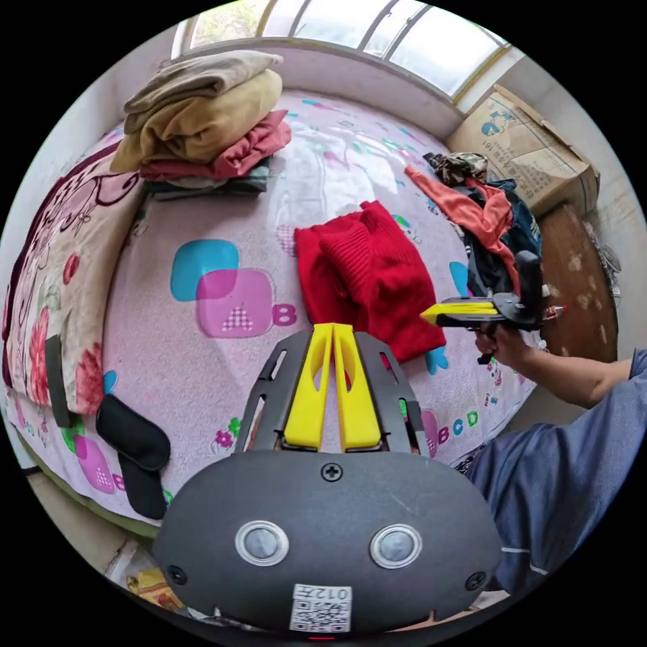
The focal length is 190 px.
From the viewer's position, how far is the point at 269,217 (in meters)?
0.376

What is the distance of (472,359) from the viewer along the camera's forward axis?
1.524 ft

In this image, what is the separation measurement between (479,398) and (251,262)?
2.326 feet

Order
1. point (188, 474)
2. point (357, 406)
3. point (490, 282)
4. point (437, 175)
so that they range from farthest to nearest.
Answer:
point (437, 175) > point (490, 282) > point (188, 474) > point (357, 406)

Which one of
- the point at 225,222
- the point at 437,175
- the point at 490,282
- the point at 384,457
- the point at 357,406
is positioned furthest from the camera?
the point at 437,175

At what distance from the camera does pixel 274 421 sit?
0.219 ft

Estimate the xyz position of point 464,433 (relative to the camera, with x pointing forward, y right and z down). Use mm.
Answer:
(392, 381, 289)

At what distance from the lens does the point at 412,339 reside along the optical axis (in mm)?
374

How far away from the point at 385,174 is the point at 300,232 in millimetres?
521

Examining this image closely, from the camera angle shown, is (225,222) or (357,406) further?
(225,222)

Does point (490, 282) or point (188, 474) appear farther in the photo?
point (490, 282)

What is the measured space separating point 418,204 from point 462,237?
23.6 centimetres

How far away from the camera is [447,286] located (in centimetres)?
49.7

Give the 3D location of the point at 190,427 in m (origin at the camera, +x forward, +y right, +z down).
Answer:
(0.246, -0.230, 0.167)

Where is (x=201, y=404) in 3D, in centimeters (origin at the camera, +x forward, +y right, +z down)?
(26.1, -20.7, 12.6)

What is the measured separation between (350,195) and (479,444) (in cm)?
83.5

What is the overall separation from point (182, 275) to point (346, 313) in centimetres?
32.2

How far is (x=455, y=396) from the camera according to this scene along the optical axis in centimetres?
41.2

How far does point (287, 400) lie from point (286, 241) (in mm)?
374

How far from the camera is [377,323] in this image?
34.5 cm

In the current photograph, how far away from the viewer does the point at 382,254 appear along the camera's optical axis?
0.354 meters

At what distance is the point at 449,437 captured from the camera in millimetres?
377

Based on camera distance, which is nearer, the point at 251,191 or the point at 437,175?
the point at 251,191
